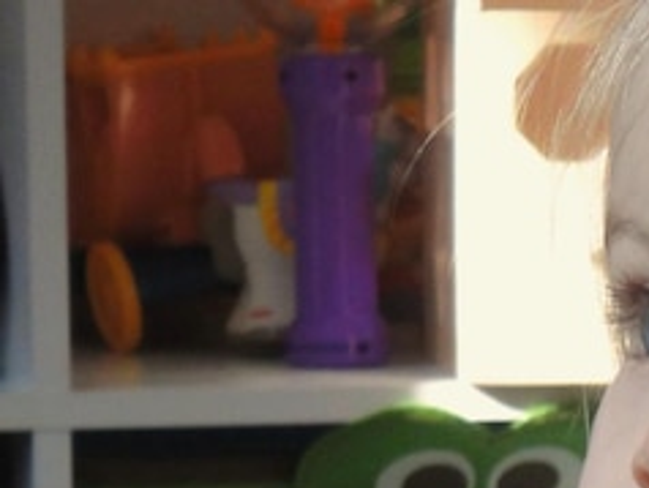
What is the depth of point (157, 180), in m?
1.634
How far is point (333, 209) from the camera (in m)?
1.505
